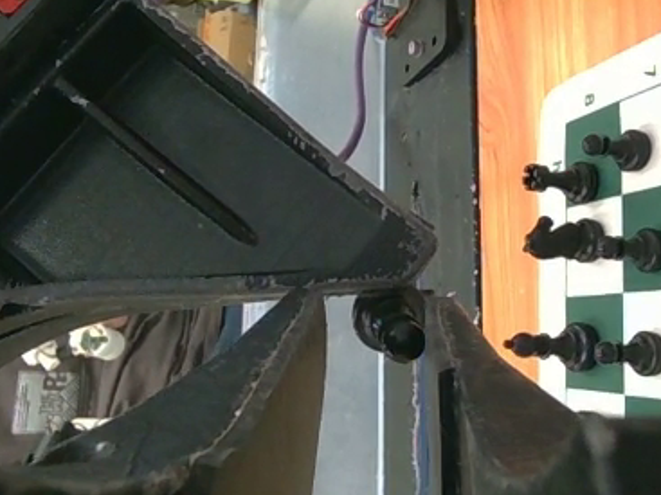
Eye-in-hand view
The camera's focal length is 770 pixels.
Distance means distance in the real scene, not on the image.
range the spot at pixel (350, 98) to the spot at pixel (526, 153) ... 0.266 metres
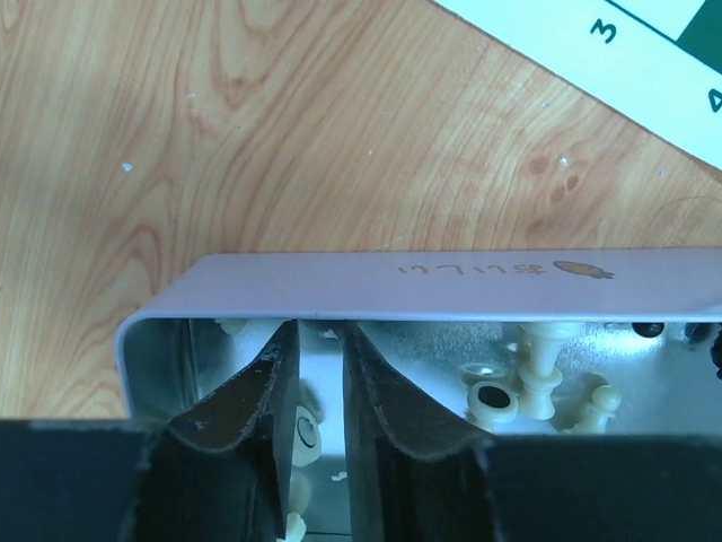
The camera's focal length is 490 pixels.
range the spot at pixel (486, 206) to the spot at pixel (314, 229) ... 0.054 metres
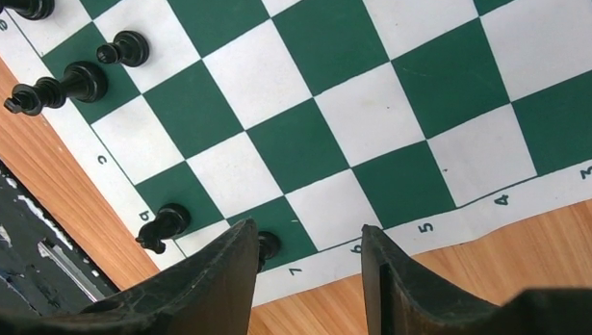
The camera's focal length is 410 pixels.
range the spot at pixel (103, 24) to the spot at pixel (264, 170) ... 0.097 metres
